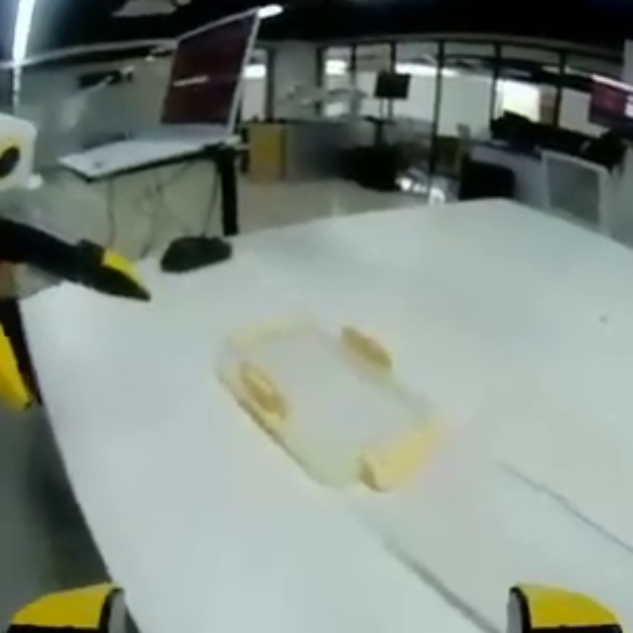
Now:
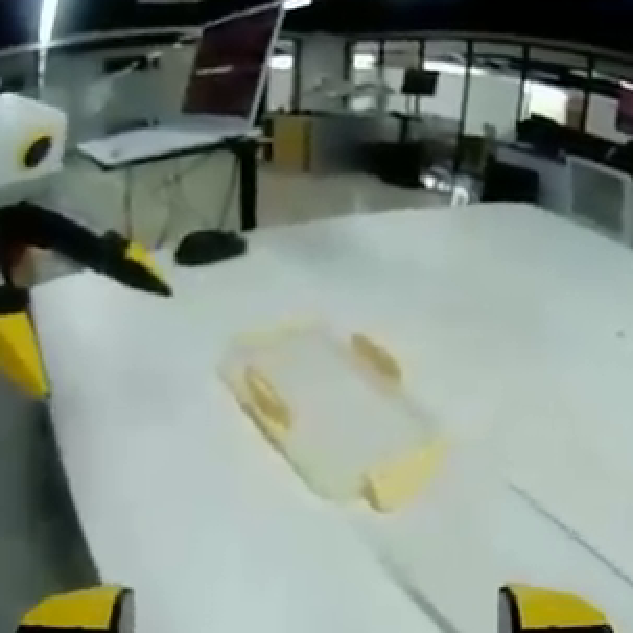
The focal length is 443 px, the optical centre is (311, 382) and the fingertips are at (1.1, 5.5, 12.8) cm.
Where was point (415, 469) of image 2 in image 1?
[411, 452]
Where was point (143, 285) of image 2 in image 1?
[121, 292]
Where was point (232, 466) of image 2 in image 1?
[232, 459]
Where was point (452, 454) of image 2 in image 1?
[446, 437]
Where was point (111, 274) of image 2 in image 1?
[89, 283]
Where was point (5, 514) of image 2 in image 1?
[8, 516]
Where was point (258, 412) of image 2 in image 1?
[254, 406]
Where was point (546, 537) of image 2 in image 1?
[545, 513]
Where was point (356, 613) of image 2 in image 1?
[362, 591]
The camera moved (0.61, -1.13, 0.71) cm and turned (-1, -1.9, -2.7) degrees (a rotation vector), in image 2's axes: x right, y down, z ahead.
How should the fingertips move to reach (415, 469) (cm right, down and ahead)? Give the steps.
Same point in image 1: (411, 452)
Lens distortion: too large to triangulate
Depth ≈ 28.0 cm
Right of the camera ≈ 6.8 cm
Down from the camera ≈ 5.7 cm
Offset = (right, down, depth) - fingertips = (6.8, 5.7, 28.0) - (1.1, 5.5, 12.8) = (5.7, 0.2, 15.2) cm
Between the fingers? no
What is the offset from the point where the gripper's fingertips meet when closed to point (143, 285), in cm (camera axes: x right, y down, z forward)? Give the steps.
Same point in image 1: (121, 292)
Lens distortion: too large to triangulate
Depth ≈ 28.7 cm
Right of the camera ≈ -11.7 cm
Down from the camera ≈ -6.7 cm
Offset = (right, down, depth) - fingertips = (-11.7, -6.7, 28.7) - (1.1, 5.5, 12.8) = (-12.8, -12.2, 15.9) cm
Between the fingers? no
